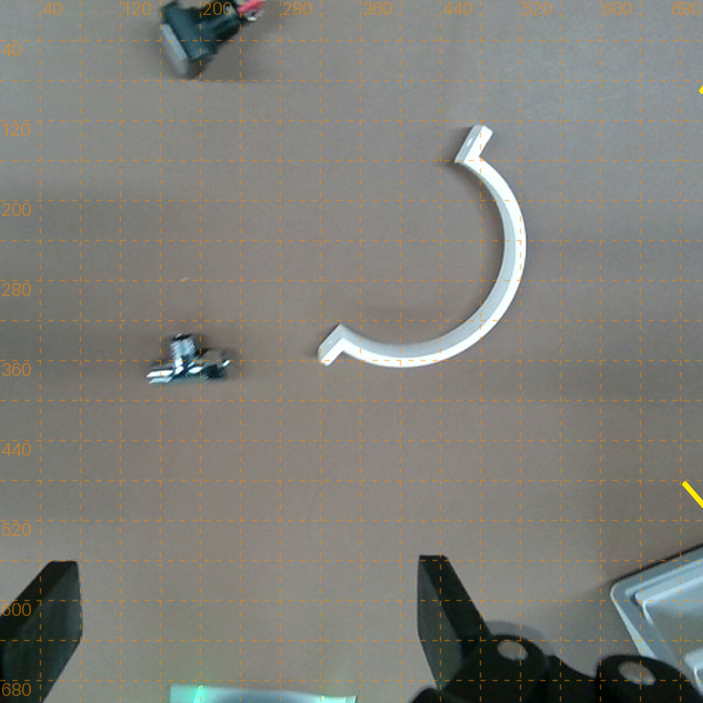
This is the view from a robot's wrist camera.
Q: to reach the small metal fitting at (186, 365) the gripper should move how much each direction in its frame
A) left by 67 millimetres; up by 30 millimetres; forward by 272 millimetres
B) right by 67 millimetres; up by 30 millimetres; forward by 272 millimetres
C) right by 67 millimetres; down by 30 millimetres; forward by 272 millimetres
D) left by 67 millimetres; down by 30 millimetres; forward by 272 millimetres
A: A) left by 67 millimetres; up by 30 millimetres; forward by 272 millimetres
